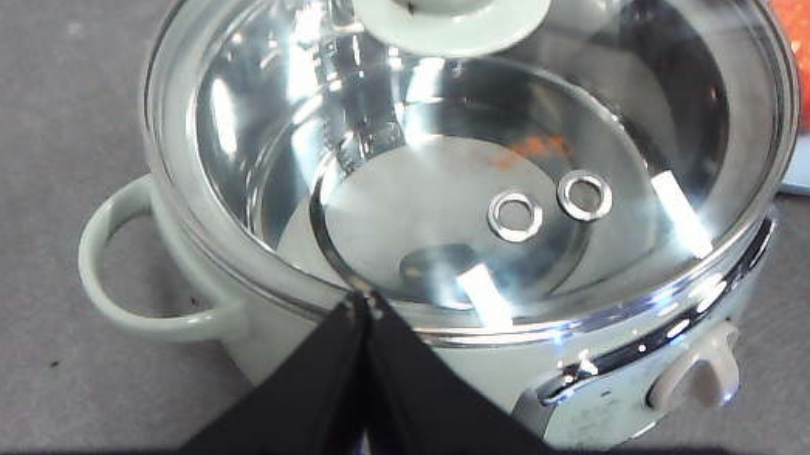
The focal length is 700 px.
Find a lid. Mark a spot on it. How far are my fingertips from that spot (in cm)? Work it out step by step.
Where the fingertips would meet: at (362, 314), depth: about 13.3 cm
Lid: at (497, 44), depth: about 22.3 cm
Forward = object depth - fingertip depth = 22.3 - 13.3 = 9.0 cm
Right of the fingertips: about 4.3 cm
Down from the fingertips: about -6.8 cm
Total distance = sqrt(forward^2 + right^2 + down^2) = sqrt(9.0^2 + 4.3^2 + (-6.8)^2) = 12.1 cm
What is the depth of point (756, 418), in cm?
31.2
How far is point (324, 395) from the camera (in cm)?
9.1
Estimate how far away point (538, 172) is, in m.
0.342
